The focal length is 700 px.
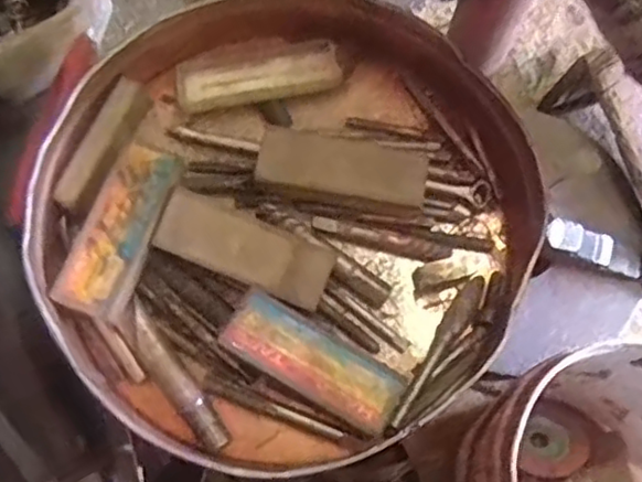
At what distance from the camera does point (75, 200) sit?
29.9cm

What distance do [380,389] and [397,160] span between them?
0.328 feet

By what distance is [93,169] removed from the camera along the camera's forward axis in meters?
0.307

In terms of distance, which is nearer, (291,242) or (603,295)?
(291,242)

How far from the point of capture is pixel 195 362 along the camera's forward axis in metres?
0.300

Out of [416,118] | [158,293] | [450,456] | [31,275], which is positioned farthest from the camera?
[450,456]

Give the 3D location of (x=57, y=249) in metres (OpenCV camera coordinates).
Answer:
(-0.110, 0.004, 0.290)

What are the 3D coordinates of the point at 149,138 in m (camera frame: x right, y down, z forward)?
(-0.080, -0.048, 0.322)

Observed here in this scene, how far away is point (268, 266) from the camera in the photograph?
29.2 cm

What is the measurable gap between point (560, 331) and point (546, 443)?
10.9cm

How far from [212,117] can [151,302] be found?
9.3 cm

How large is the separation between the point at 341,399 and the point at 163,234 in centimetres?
10.0

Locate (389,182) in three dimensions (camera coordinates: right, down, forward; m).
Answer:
(0.030, -0.026, 0.306)

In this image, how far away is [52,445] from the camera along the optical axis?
1.034 feet

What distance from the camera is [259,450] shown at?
0.955 feet

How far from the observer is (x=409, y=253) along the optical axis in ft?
1.030

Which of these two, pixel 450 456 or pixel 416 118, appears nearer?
pixel 416 118

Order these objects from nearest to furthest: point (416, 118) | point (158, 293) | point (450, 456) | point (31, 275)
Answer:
point (31, 275)
point (158, 293)
point (416, 118)
point (450, 456)

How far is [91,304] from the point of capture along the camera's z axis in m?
0.280

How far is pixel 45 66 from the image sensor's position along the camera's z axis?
1.189 ft

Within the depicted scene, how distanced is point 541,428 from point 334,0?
0.483 metres

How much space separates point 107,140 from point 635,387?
472mm

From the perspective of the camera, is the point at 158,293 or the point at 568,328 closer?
the point at 158,293
